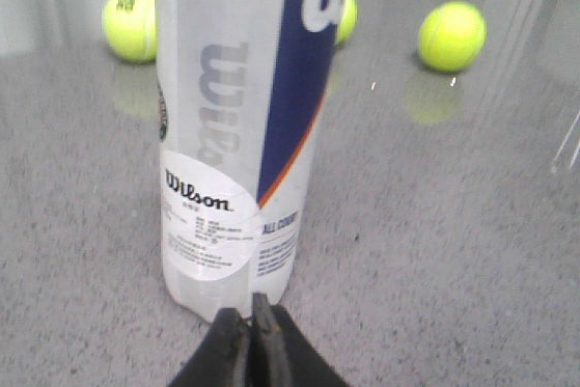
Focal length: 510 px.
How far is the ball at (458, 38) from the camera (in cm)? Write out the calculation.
Actual size ≈ 6.5 cm
Edge pixels: (422, 26), (482, 46)
Size in the image = √((482 - 422)² + (46 - 26)²) = 63 px
Distance from the camera = focal length · actual size / size in the image = 510 · 6.5 / 63 = 52.6 cm
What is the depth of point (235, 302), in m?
0.265
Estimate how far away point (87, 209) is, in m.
0.358
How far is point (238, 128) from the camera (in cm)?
19.7
